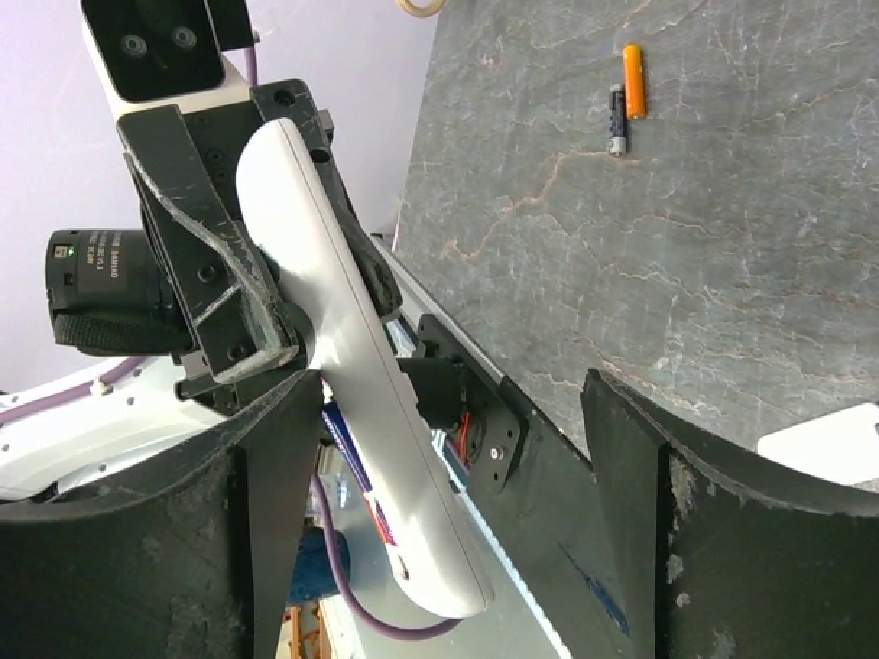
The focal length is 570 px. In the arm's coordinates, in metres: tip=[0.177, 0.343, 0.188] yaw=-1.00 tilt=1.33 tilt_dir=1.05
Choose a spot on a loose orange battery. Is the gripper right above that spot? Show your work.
Loose orange battery: pixel (632, 78)
Going straight down, the gripper lands at: (451, 382)
Gap right in the image ≈ -0.084 m, ignoring height (the point only appears right of the landing spot because of the viewpoint)
Gap up in the image ≈ 0.179 m
Image right, in the arm's axes = (cos(yaw), sin(yaw)) = (cos(-1.00), sin(-1.00)) = (0.540, -0.841)
Image up, in the arm's axes = (-sin(yaw), cos(yaw)) = (0.841, 0.540)
Move = gap right * image right + gap up * image up = -0.084 * (0.540, -0.841) + 0.179 * (0.841, 0.540) = (0.105, 0.167) m
Goal = tip + move = (0.177, 0.343) + (0.105, 0.167) = (0.282, 0.510) m
Length of the move = sqrt(0.105^2 + 0.167^2) = 0.197 m
Lined up (within 0.02 m)? 0.197 >= 0.02, so no
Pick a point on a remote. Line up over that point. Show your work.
Remote: pixel (340, 327)
Going straight down, the gripper lands at: (451, 382)
Gap right in the image ≈ -0.004 m
Gap up in the image ≈ 0.014 m
Image right, in the arm's axes = (cos(yaw), sin(yaw)) = (cos(-1.00), sin(-1.00)) = (0.540, -0.841)
Image up, in the arm's axes = (-sin(yaw), cos(yaw)) = (0.841, 0.540)
Move = gap right * image right + gap up * image up = -0.004 * (0.540, -0.841) + 0.014 * (0.841, 0.540) = (0.010, 0.011) m
Goal = tip + move = (0.177, 0.343) + (0.010, 0.011) = (0.187, 0.354) m
Length of the move = sqrt(0.010^2 + 0.011^2) = 0.015 m
Lined up before the move (within 0.02 m)? 0.015 < 0.02, so yes
